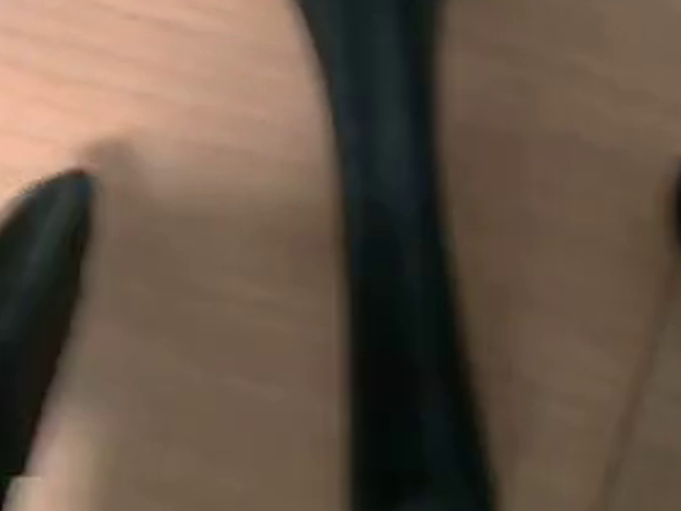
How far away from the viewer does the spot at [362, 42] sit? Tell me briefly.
The camera is 13cm from the spot at [362, 42].
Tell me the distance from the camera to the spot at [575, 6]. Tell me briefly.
14cm, roughly.
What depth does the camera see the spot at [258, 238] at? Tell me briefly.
14cm from the camera.
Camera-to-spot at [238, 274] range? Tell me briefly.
Somewhere near 14cm.
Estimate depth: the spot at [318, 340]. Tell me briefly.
The depth is 14cm.
